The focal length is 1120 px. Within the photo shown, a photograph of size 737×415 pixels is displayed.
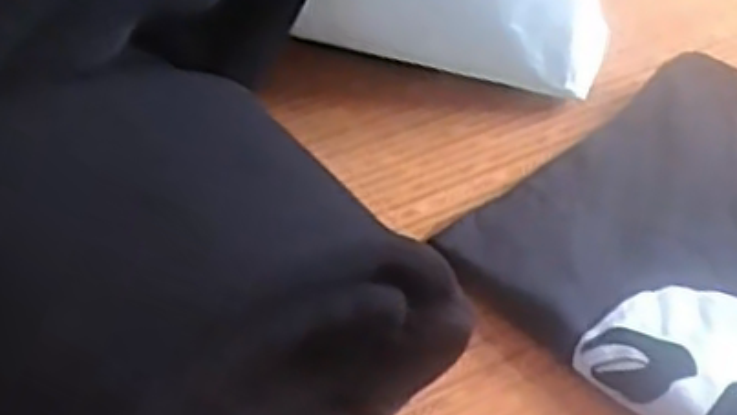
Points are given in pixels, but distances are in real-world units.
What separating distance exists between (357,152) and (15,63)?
8.06 inches

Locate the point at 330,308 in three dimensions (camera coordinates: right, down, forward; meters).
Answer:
(-0.015, 0.041, 0.453)

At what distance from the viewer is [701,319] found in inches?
21.38

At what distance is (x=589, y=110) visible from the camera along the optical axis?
2.316ft

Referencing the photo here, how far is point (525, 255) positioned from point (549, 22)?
0.149 m

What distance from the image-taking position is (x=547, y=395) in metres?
0.544

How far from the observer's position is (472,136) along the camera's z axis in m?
0.698

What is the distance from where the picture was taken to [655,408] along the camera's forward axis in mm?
514

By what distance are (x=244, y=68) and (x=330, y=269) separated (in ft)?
0.746

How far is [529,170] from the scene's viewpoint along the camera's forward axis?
26.11 inches

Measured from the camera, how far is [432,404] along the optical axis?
1.784 ft

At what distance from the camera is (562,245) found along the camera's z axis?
606 millimetres

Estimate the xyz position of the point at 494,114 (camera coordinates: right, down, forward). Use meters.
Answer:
(0.081, -0.059, 0.713)

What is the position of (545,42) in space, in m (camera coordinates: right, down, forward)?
(0.107, -0.098, 0.672)

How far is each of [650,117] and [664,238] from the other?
114mm

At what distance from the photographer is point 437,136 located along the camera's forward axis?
0.701 m
